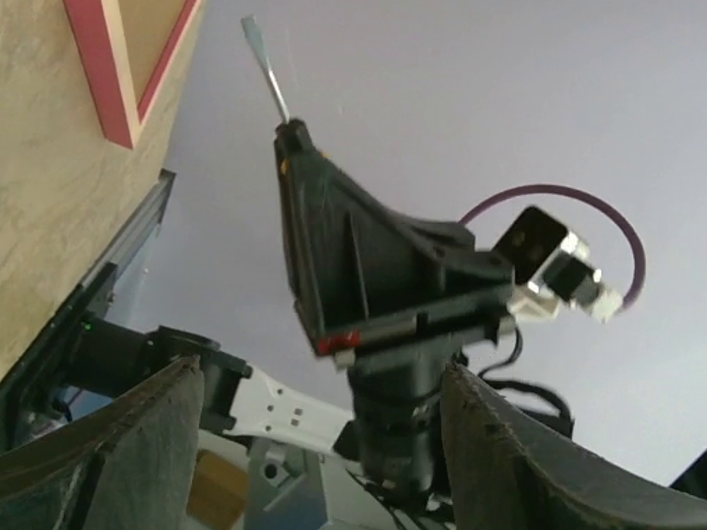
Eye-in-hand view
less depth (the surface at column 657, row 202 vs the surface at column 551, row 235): the surface at column 551, row 235
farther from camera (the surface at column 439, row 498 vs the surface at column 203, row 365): the surface at column 203, row 365
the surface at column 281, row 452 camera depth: 44.1 inches
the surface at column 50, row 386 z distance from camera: 18.6 inches
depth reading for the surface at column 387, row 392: 12.1 inches
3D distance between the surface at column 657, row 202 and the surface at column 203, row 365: 23.6 inches
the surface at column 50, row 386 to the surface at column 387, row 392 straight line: 12.2 inches
